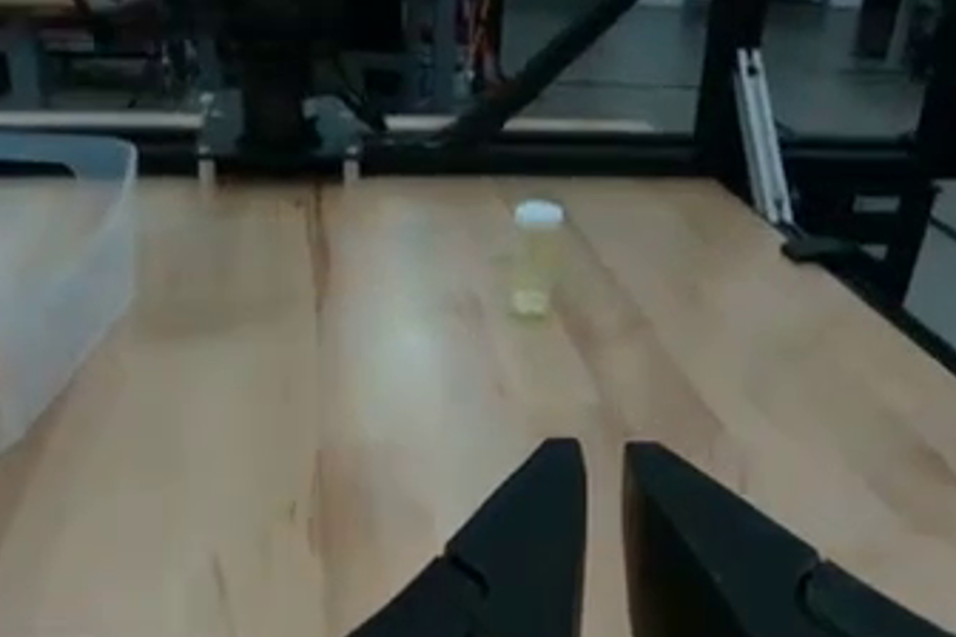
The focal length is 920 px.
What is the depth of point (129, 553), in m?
0.331
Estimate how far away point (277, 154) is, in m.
0.697
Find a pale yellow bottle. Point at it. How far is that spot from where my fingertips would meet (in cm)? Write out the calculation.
Where the fingertips would meet: at (619, 494), depth ~ 11.0 cm
Pale yellow bottle: at (536, 214), depth ~ 49.9 cm
Forward = object depth - fingertip depth = 49.9 - 11.0 = 38.9 cm
Right of the fingertips ~ -0.9 cm
Down from the fingertips ~ -8.3 cm
Distance = sqrt(forward**2 + right**2 + down**2) = sqrt(38.9**2 + (-0.9)**2 + (-8.3)**2) = 39.8 cm
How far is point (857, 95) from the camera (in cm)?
375.1
